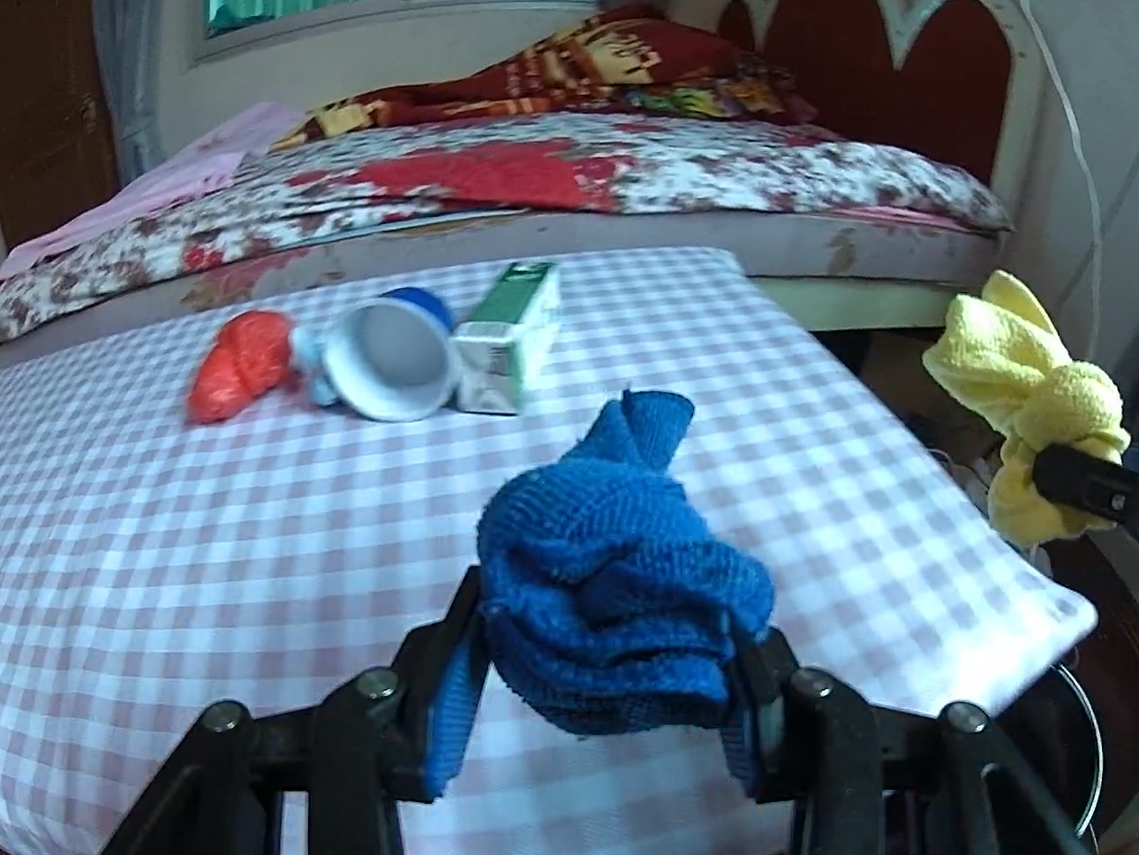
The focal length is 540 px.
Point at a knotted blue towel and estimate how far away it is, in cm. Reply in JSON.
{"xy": [610, 596], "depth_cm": 8.7}
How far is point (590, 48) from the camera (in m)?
1.226
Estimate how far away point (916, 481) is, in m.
0.282
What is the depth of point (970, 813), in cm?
4.4
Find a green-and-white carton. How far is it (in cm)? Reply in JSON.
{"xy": [502, 341], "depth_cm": 30.2}
